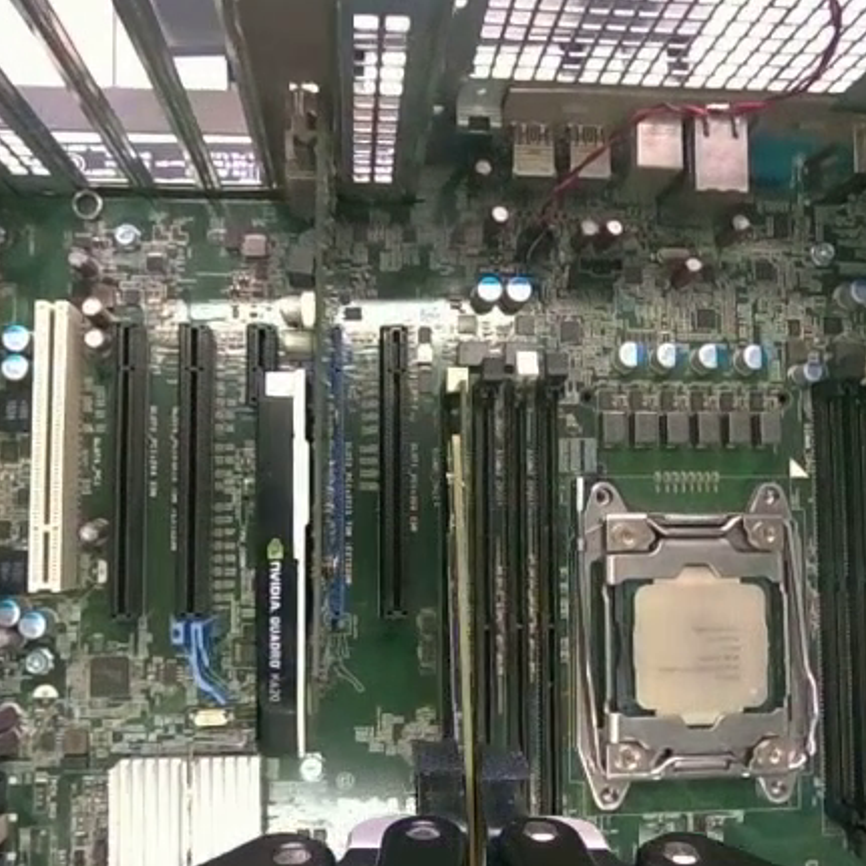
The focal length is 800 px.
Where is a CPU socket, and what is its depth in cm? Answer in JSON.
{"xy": [698, 650], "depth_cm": 24.8}
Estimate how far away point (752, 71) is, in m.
0.218
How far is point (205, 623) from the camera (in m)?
0.232
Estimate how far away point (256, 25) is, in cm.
16.3
